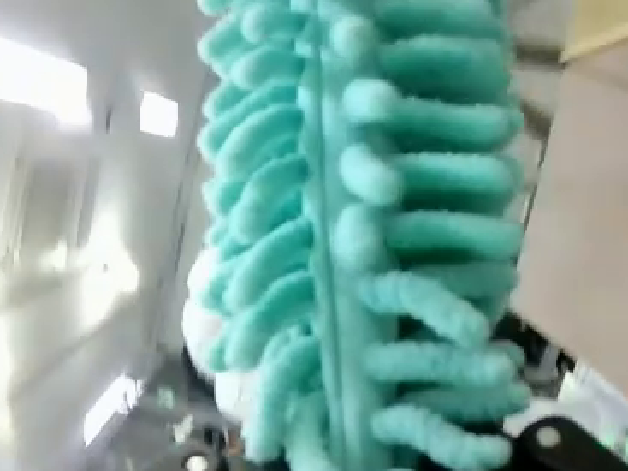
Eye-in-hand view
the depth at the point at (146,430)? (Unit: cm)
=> around 462.5 cm
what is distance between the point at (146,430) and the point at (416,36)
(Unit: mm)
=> around 4988 mm
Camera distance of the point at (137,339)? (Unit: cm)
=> around 504.2 cm
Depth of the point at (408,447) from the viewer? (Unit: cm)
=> around 9.2 cm
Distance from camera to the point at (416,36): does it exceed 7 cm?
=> yes
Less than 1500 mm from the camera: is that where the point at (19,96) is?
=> no
